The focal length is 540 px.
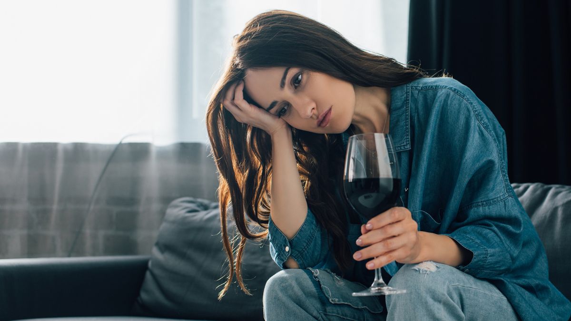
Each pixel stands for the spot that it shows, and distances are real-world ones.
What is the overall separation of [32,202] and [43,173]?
13 cm

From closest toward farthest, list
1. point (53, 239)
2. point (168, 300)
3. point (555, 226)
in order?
point (555, 226) → point (168, 300) → point (53, 239)

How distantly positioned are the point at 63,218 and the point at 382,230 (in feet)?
6.16

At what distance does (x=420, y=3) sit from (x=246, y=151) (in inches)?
44.1

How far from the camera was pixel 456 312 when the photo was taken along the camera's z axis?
2.92 feet

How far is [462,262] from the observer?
987 mm

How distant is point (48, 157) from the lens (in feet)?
7.75

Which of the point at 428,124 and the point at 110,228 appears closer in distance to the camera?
the point at 428,124

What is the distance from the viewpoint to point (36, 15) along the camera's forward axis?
237cm

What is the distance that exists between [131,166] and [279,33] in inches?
53.1

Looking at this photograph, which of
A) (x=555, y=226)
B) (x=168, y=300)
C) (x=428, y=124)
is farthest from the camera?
(x=168, y=300)

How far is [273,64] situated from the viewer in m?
1.21

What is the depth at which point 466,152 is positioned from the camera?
1.08 metres

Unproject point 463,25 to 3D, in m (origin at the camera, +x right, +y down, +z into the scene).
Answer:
(0.68, -0.51, 2.06)

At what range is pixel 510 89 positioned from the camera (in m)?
2.03

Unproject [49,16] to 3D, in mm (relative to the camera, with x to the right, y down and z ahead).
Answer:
(-1036, -633, 2381)

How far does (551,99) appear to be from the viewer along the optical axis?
1.96 meters

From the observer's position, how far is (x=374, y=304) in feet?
4.03

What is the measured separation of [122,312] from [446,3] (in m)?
1.65

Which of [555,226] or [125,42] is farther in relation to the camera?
[125,42]

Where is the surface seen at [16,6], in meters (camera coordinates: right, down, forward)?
(-1.18, -0.67, 2.37)

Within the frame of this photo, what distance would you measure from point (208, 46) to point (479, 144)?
157 cm

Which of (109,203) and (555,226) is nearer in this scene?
(555,226)
